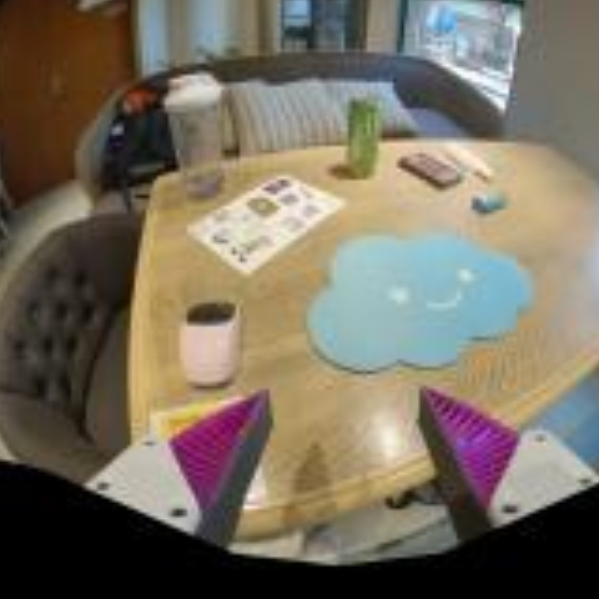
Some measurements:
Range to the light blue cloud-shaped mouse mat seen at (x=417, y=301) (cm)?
Approx. 37.1 centimeters.
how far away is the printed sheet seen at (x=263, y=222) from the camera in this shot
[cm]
Approx. 48.4 centimeters.
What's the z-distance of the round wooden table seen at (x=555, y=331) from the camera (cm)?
Approx. 32.3 centimeters.
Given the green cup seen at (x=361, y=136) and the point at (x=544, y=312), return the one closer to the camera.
The point at (x=544, y=312).
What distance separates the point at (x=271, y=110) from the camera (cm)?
Approx. 115.4 centimeters.
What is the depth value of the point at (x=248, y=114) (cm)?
Approx. 114.3 centimeters.
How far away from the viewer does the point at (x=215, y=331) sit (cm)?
Approx. 32.5 centimeters.
